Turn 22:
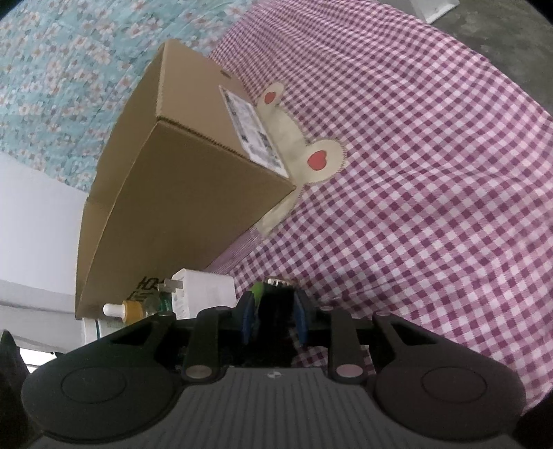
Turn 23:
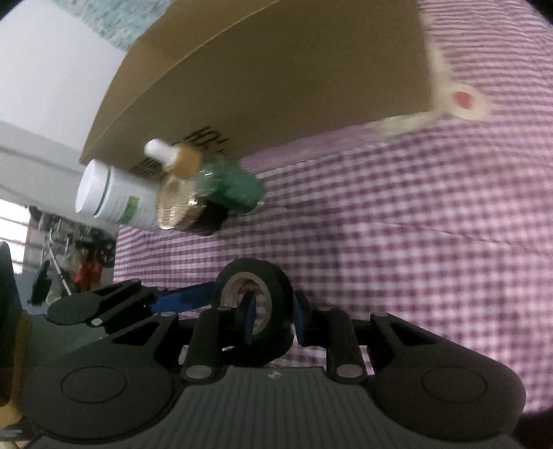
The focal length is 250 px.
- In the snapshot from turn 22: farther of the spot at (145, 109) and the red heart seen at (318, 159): spot at (145, 109)
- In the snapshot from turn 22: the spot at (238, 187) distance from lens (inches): 6.7
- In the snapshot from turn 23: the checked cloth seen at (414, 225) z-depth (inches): 5.7
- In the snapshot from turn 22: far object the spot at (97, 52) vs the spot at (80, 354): spot at (97, 52)
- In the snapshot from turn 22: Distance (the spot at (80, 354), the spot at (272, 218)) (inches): 6.5
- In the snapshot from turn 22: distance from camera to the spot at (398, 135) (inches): 5.6
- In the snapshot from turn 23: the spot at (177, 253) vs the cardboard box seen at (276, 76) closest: cardboard box seen at (276, 76)
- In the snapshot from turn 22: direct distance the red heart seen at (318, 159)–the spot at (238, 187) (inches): 2.4
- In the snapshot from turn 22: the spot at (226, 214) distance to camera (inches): 7.4
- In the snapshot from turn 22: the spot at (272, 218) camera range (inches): 7.8
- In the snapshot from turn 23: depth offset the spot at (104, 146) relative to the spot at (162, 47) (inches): -3.5
